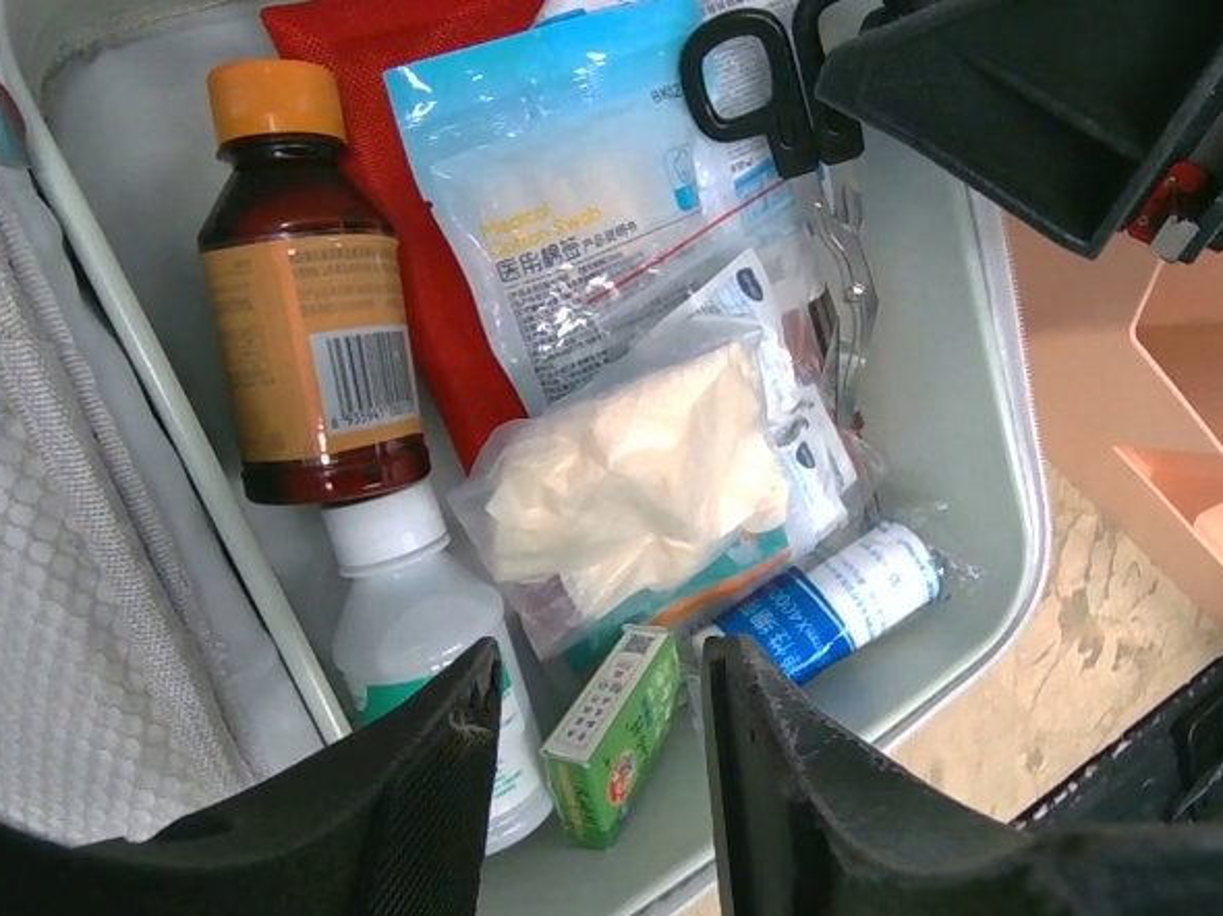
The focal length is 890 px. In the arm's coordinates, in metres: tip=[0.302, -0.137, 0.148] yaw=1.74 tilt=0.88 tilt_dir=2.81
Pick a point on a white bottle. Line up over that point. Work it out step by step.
White bottle: at (423, 606)
Going straight down, the gripper lands at: (448, 574)
Offset right in the image ≈ -0.007 m
Offset up in the image ≈ -0.007 m
Image right, in the arm's axes = (cos(yaw), sin(yaw)) = (cos(1.74), sin(1.74)) = (-0.168, 0.986)
Image up, in the arm's axes = (-sin(yaw), cos(yaw)) = (-0.986, -0.168)
Move = offset right × image right + offset up × image up = -0.007 × (-0.168, 0.986) + (-0.007) × (-0.986, -0.168) = (0.008, -0.006) m
New position = tip + move = (0.302, -0.137) + (0.008, -0.006) = (0.310, -0.143) m
Length of the move = √(0.008² + (-0.006)²) = 0.010 m
Lined up before moving (within 0.02 m)? 0.010 < 0.02, so yes
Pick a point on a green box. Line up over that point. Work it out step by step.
Green box: at (600, 747)
Going straight down, the gripper lands at: (448, 574)
Offset right in the image ≈ 0.037 m
Offset up in the image ≈ -0.049 m
Image right, in the arm's axes = (cos(yaw), sin(yaw)) = (cos(1.74), sin(1.74)) = (-0.168, 0.986)
Image up, in the arm's axes = (-sin(yaw), cos(yaw)) = (-0.986, -0.168)
Move = offset right × image right + offset up × image up = 0.037 × (-0.168, 0.986) + (-0.049) × (-0.986, -0.168) = (0.042, 0.045) m
New position = tip + move = (0.302, -0.137) + (0.042, 0.045) = (0.344, -0.092) m
Length of the move = √(0.042² + 0.045²) = 0.062 m
Lined up before moving (within 0.02 m)? 0.062 ≥ 0.02, so no
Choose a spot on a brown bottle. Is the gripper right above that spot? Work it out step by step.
Brown bottle: at (295, 237)
Going straight down, the gripper lands at: (448, 574)
Offset right in the image ≈ -0.036 m
Offset up in the image ≈ 0.079 m
Image right, in the arm's axes = (cos(yaw), sin(yaw)) = (cos(1.74), sin(1.74)) = (-0.168, 0.986)
Image up, in the arm's axes = (-sin(yaw), cos(yaw)) = (-0.986, -0.168)
Move = offset right × image right + offset up × image up = -0.036 × (-0.168, 0.986) + 0.079 × (-0.986, -0.168) = (-0.072, -0.049) m
New position = tip + move = (0.302, -0.137) + (-0.072, -0.049) = (0.230, -0.186) m
Length of the move = √((-0.072)² + (-0.049)²) = 0.087 m
Lined up (within 0.02 m)? 0.087 ≥ 0.02, so no
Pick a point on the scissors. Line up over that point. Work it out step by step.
Scissors: at (815, 133)
Going straight down, the gripper lands at: (448, 574)
Offset right in the image ≈ 0.106 m
Offset up in the image ≈ 0.123 m
Image right, in the arm's axes = (cos(yaw), sin(yaw)) = (cos(1.74), sin(1.74)) = (-0.168, 0.986)
Image up, in the arm's axes = (-sin(yaw), cos(yaw)) = (-0.986, -0.168)
Move = offset right × image right + offset up × image up = 0.106 × (-0.168, 0.986) + 0.123 × (-0.986, -0.168) = (-0.139, 0.084) m
New position = tip + move = (0.302, -0.137) + (-0.139, 0.084) = (0.163, -0.053) m
Length of the move = √((-0.139)² + 0.084²) = 0.162 m
Lined up before moving (within 0.02 m)? 0.162 ≥ 0.02, so no
